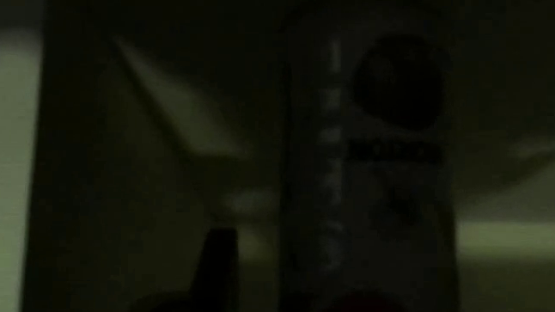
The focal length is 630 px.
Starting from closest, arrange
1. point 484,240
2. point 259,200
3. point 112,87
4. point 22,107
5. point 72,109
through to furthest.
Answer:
1. point 22,107
2. point 72,109
3. point 112,87
4. point 259,200
5. point 484,240

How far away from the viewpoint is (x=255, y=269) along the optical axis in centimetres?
48.9

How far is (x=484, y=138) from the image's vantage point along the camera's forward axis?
261 mm

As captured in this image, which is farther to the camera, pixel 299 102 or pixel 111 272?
pixel 111 272

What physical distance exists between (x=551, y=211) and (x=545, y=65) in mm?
285

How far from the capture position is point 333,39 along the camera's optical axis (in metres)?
0.14

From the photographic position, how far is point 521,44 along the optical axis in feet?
0.56

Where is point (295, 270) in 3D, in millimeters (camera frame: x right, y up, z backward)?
(4, -26, -140)

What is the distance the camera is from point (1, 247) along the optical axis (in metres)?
0.12

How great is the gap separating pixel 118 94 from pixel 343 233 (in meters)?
0.09

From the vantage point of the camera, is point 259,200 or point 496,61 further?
point 259,200

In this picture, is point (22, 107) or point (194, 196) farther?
point (194, 196)

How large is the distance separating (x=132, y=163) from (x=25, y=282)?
0.296 feet

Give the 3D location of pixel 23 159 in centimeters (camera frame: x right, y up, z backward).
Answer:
(-4.8, -0.1, -12.0)

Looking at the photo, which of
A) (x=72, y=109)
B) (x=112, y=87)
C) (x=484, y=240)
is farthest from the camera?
(x=484, y=240)

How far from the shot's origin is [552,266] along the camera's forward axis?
0.50 meters

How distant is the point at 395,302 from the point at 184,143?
16.0 centimetres

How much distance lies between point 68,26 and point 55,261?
51 millimetres

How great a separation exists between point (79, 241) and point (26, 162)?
0.04m

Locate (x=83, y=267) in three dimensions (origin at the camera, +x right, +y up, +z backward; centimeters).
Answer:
(-4.7, -2.7, -15.3)

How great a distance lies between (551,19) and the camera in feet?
0.52

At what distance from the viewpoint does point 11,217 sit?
0.385 feet

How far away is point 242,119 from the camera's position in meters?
0.24
